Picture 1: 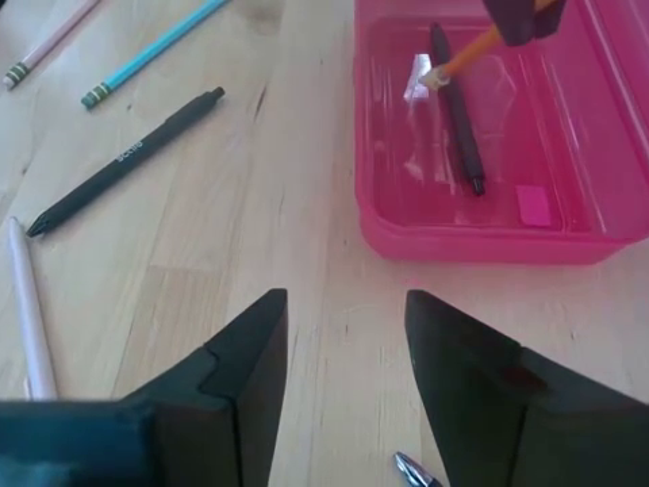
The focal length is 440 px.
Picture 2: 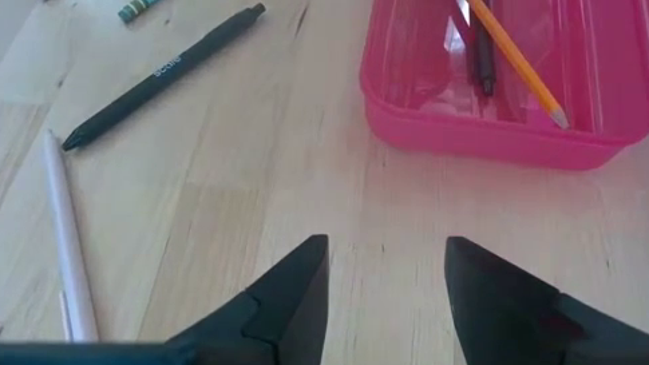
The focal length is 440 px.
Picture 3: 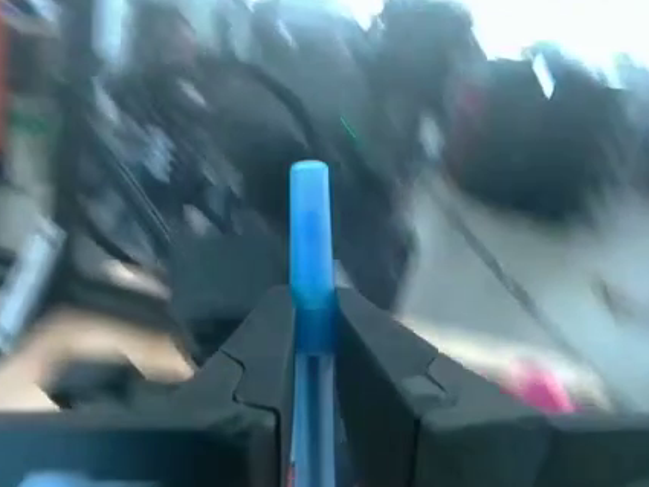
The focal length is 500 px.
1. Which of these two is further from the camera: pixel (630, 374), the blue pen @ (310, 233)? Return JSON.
{"answer": "pixel (630, 374)"}
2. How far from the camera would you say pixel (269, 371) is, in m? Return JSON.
{"answer_m": 0.070}
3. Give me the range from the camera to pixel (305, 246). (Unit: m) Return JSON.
{"answer_m": 0.105}
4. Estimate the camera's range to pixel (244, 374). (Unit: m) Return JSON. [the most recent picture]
{"answer_m": 0.068}
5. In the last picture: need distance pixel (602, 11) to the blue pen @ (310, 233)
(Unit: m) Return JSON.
{"answer_m": 4.472}
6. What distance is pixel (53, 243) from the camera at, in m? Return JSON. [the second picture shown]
{"answer_m": 0.217}
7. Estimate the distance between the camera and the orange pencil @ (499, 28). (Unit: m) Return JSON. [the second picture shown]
{"answer_m": 0.249}
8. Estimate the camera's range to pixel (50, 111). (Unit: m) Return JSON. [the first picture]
{"answer_m": 0.283}
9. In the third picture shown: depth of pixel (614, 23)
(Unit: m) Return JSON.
{"answer_m": 3.799}
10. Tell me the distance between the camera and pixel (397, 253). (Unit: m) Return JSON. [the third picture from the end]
{"answer_m": 0.224}
